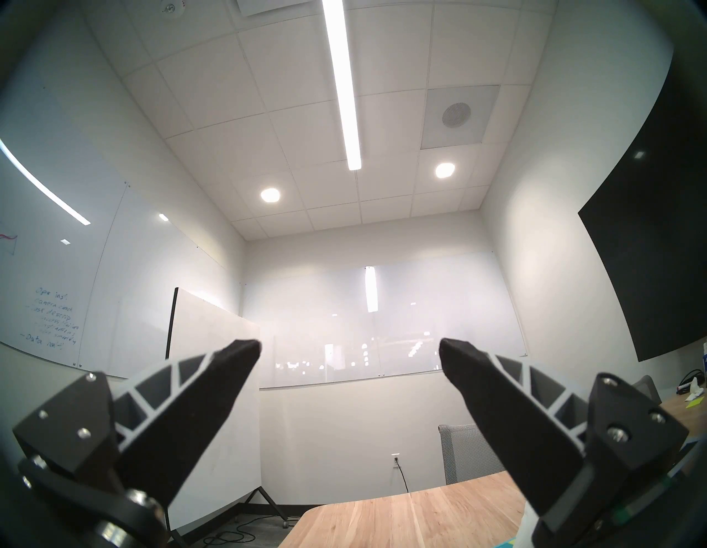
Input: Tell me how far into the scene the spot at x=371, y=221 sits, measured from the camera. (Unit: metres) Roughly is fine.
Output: 3.4 m
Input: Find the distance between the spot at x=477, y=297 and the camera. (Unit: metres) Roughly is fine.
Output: 2.9 m
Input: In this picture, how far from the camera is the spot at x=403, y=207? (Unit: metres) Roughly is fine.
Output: 3.2 m
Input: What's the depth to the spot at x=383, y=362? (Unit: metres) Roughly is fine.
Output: 2.7 m
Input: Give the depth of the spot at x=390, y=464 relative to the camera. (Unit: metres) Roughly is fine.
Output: 2.3 m
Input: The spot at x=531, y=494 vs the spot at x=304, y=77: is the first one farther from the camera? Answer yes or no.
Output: No
